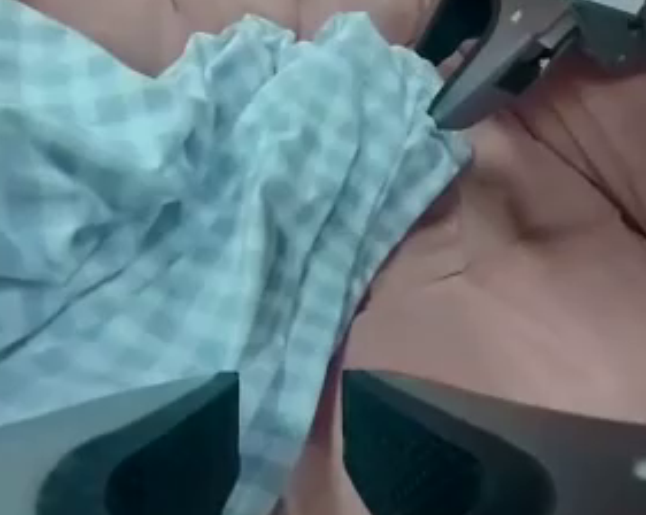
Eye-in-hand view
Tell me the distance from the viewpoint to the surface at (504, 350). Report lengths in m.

0.200

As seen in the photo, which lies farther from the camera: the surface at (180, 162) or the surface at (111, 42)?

surface at (111, 42)

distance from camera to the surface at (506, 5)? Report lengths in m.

0.133

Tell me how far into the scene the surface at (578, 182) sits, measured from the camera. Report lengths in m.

0.232

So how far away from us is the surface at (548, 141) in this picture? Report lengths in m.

0.242

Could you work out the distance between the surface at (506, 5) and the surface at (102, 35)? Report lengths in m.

0.241

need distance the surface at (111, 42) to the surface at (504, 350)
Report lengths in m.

0.316

